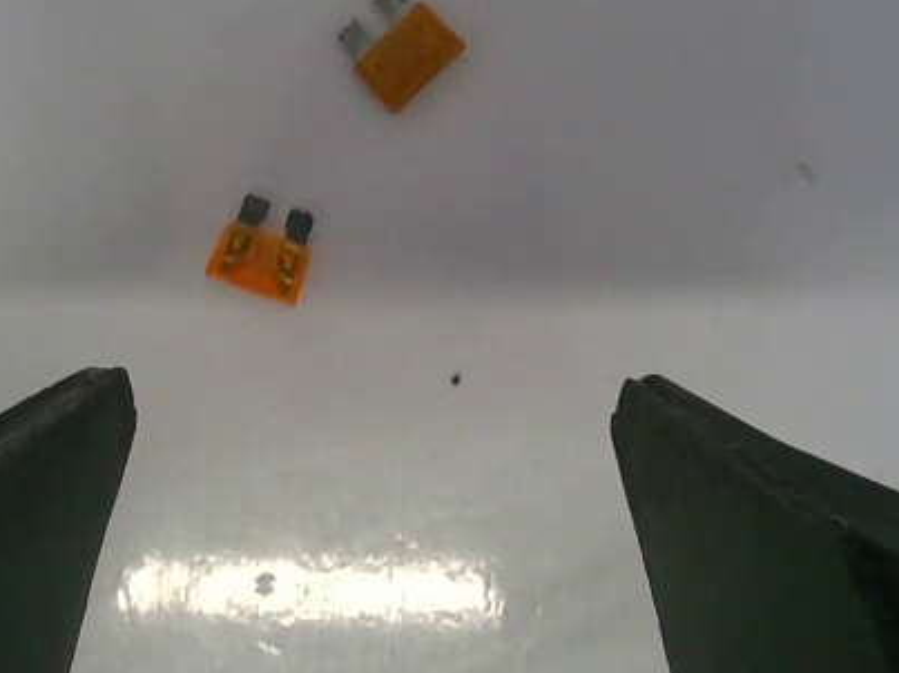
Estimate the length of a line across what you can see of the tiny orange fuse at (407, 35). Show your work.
True size: about 1.8 cm
Opposite edges: (364, 79), (432, 11)
Size in pixels = sqrt((432 - 364)^2 + (79 - 11)^2) = 96 px
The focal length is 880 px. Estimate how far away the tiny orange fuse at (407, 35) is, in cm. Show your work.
Distance = focal length * true size / size in pixels = 880 * 1.8 / 96 = 16.5 cm
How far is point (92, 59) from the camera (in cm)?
16.6
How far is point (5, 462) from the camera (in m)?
0.100
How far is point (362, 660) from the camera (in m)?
0.195
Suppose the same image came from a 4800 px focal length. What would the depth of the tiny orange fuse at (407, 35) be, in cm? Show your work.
Distance = focal length * true size / size in pixels = 4800 * 1.8 / 96 = 90.0 cm
